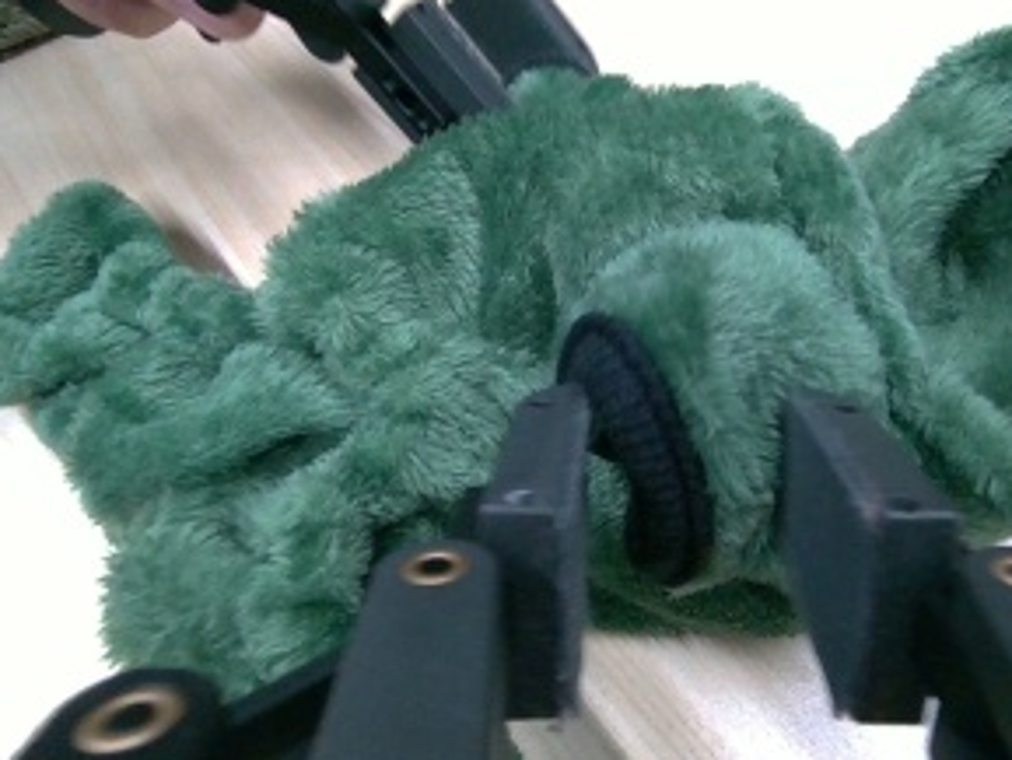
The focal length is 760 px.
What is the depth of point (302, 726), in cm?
6.1
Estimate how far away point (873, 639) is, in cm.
7.3
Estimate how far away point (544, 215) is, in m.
0.127
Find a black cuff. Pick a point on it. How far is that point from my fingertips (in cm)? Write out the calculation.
Where the fingertips would meet: pixel (667, 447), depth ≈ 11.2 cm
Black cuff: pixel (646, 450), depth ≈ 9.7 cm
Forward = object depth - fingertip depth = 9.7 - 11.2 = -1.5 cm
Right of the fingertips ≈ -0.4 cm
Down from the fingertips ≈ -0.1 cm
Total distance = √(forward² + right² + down²) = √((-1.5)² + (-0.4)² + (-0.1)²) = 1.6 cm
